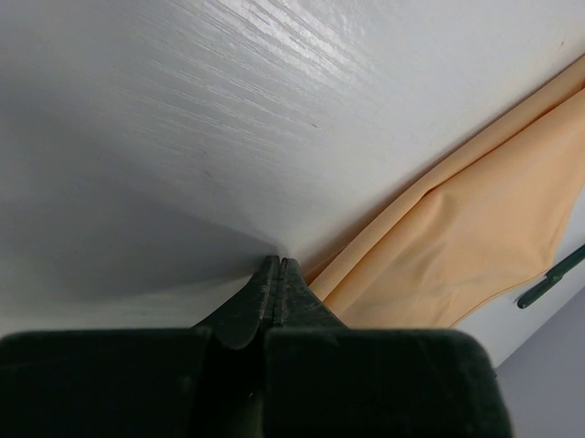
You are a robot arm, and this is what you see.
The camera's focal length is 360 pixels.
Give the depth of the napkin at (475, 229) relative to the camera. Use centimetres.
That's 23.0 cm.
Is the spot at pixel (534, 231) further back in the scene than the spot at pixel (468, 106)? Write 1 for yes and 0 for no.
1
Where along the depth axis is the spot at pixel (227, 166), counting from the camera? Use centimetres.
About 11.0 cm.
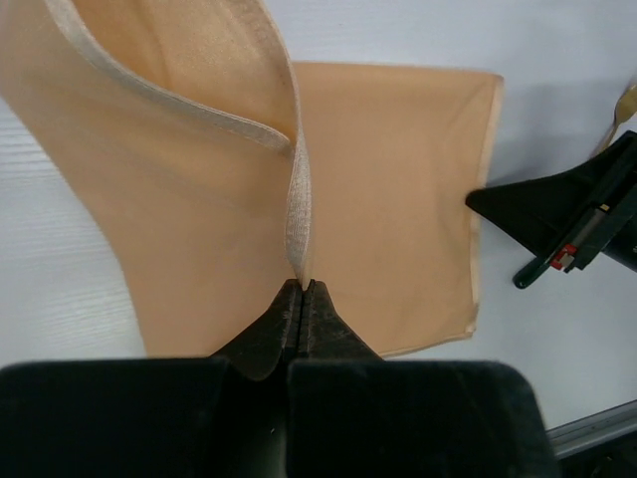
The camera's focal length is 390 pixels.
Give the depth of the napkin at (398, 179) relative to the camera. Use centimetres.
That's 31.2 cm.
Is the spot at pixel (3, 359) further back in the scene than the spot at pixel (476, 255)? Write 1 for yes and 0 for no.
0
Where along the depth axis is the spot at pixel (123, 48), counting from the camera? Use centimetres.
About 23.2 cm.
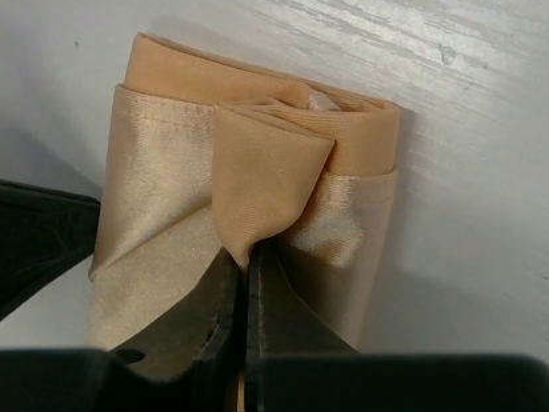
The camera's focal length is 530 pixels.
Give the depth of the napkin at (172, 152) relative to the camera. Use centimetres.
That's 14.9 cm.
Where along the depth axis is the spot at pixel (440, 326), counting from the camera? Use centimetres.
About 13.7 cm.
